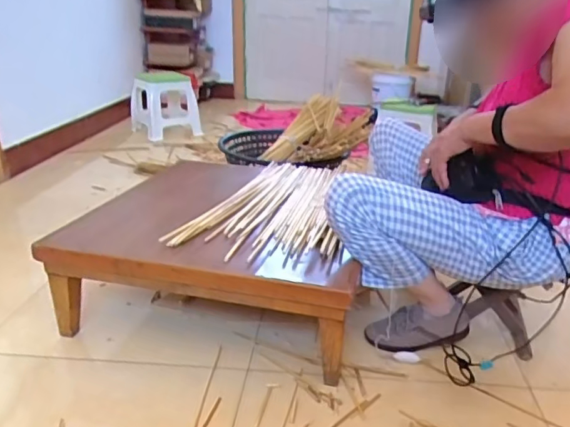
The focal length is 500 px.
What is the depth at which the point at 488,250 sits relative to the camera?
0.933 metres

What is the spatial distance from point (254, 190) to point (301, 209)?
0.512ft

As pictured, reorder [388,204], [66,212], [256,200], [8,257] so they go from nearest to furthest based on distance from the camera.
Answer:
1. [388,204]
2. [256,200]
3. [8,257]
4. [66,212]

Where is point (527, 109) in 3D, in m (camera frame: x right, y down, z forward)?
(0.385, -0.166, 0.765)

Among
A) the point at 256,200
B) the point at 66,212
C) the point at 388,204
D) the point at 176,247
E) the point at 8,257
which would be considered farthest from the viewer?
the point at 66,212

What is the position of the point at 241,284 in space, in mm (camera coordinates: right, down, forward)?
(-80, 135, 945)

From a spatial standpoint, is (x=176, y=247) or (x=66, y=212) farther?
(x=66, y=212)

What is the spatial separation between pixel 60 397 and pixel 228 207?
50.8cm

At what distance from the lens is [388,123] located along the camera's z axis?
128.4 cm

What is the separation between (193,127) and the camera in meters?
2.702

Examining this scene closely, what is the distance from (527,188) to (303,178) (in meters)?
0.669

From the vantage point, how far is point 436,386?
38.21 inches

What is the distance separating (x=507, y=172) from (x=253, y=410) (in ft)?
2.174

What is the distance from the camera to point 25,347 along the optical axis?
3.548ft

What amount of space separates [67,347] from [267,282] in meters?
0.492

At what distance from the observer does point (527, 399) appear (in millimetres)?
936

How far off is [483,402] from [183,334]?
65.0 cm

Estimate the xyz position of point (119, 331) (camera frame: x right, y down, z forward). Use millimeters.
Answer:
(-370, 267, 1147)

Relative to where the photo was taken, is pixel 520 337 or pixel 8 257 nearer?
pixel 520 337

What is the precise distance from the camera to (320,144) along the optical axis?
1613mm

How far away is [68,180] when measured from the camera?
2.045 m

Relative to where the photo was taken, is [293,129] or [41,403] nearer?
[41,403]

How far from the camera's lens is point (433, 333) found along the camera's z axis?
3.493 ft
